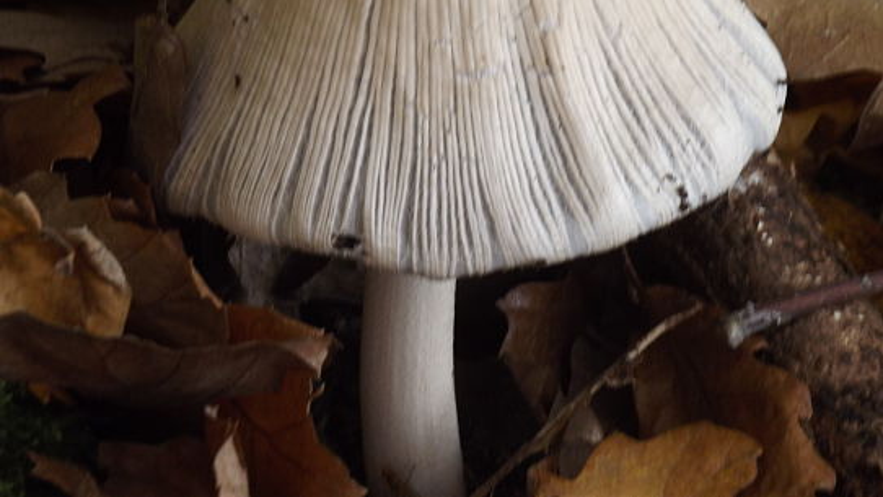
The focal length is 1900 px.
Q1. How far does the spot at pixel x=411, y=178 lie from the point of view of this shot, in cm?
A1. 17.1 centimeters

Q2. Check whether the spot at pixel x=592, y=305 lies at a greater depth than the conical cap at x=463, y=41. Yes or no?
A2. Yes

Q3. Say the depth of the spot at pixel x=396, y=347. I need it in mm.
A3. 205 millimeters

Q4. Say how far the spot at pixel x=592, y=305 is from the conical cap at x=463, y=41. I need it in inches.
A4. 2.4 inches

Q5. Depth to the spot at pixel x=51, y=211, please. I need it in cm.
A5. 19.1 centimeters

